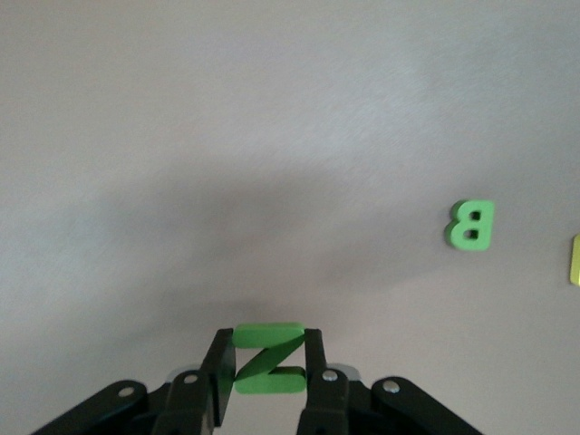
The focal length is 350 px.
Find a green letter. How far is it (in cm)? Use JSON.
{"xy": [468, 233], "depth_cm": 22.0}
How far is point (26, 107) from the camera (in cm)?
21.0
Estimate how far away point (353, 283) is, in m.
0.227
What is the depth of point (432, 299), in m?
0.228
